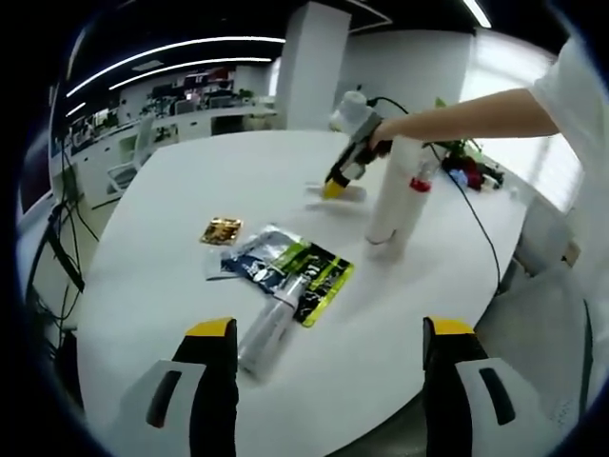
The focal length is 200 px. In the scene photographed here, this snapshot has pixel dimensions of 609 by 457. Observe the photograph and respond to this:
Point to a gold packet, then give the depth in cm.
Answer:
[221,229], 30.9 cm

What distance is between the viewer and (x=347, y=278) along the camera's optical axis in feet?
0.894

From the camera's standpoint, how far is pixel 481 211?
58.5cm

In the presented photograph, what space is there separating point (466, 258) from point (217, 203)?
53.6 centimetres

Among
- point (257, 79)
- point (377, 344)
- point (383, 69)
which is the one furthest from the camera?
point (257, 79)

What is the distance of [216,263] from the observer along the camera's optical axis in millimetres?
255

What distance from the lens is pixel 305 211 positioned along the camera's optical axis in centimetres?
38.6

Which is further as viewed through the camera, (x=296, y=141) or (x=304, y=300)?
(x=296, y=141)

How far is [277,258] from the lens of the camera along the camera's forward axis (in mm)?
278

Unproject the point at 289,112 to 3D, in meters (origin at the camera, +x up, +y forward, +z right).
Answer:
(1.636, 2.326, -0.466)

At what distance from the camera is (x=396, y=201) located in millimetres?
254

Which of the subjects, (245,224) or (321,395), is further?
(245,224)

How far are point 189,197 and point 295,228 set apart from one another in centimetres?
26.4

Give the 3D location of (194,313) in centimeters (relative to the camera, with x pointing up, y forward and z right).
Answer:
(-9.4, 19.0, -15.4)

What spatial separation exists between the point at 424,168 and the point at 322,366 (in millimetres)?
277

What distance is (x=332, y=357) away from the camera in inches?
7.23

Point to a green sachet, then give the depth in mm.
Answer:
[295,268], 269 mm

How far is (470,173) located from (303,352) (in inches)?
40.92

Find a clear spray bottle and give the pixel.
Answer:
(270, 325)

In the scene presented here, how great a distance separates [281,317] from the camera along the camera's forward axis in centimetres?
18.4
